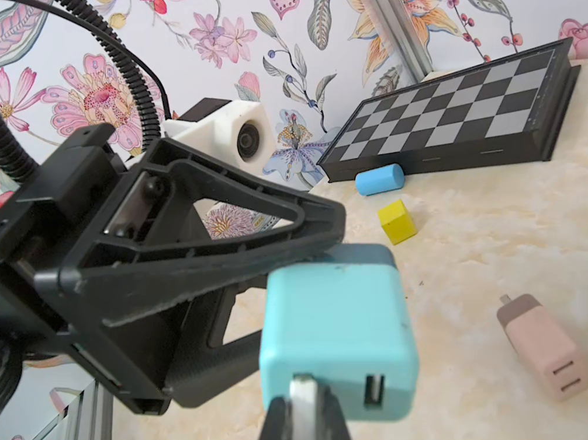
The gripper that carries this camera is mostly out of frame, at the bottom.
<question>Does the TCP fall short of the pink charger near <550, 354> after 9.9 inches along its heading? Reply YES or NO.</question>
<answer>NO.</answer>
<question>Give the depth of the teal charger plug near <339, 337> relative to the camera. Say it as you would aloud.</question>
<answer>Four inches.</answer>
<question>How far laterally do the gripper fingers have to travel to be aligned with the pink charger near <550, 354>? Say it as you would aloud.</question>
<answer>Six inches right.</answer>
